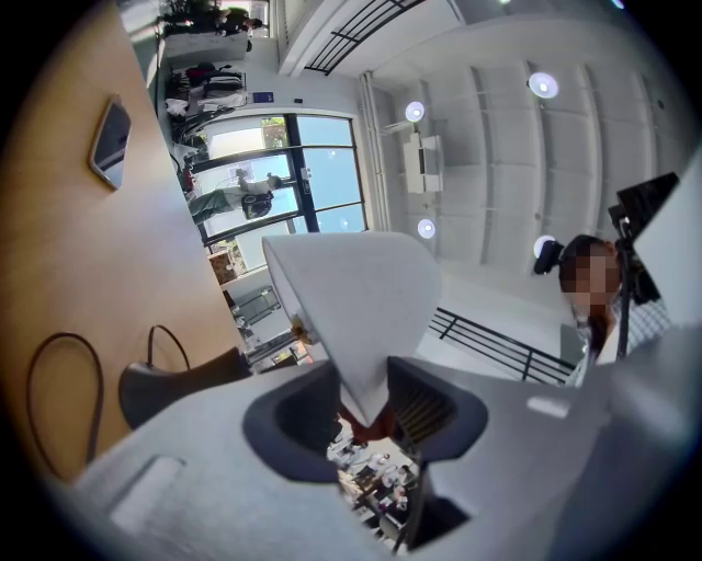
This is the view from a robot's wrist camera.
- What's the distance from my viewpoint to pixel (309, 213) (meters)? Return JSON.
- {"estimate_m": 3.78}
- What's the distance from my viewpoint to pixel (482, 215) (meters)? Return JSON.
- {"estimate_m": 3.44}
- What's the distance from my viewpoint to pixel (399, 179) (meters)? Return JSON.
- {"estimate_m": 4.47}
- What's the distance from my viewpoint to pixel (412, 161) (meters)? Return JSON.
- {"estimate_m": 3.52}
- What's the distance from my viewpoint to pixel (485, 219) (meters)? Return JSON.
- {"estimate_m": 3.40}
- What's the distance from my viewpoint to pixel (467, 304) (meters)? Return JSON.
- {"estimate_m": 3.16}
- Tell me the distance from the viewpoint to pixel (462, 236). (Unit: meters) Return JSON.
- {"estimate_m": 4.05}
